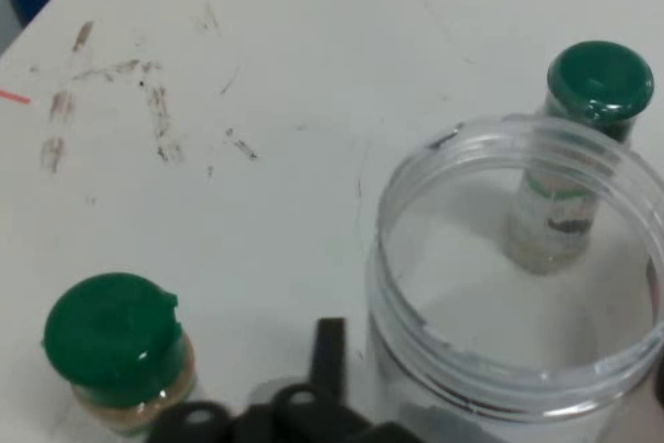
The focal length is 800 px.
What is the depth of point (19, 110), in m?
0.411
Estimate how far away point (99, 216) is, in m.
0.376
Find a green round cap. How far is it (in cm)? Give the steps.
Location: (112, 336)
Edge pixels: (102, 274), (125, 406)
Size in the image = √((125 - 102)² + (406 - 274)²) = 134 px
Real size ≈ 3.9 cm
Depth = focal length · real size / size in the image = 800 · 3.9 / 134 = 23.3 cm
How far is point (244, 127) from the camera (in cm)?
40.6
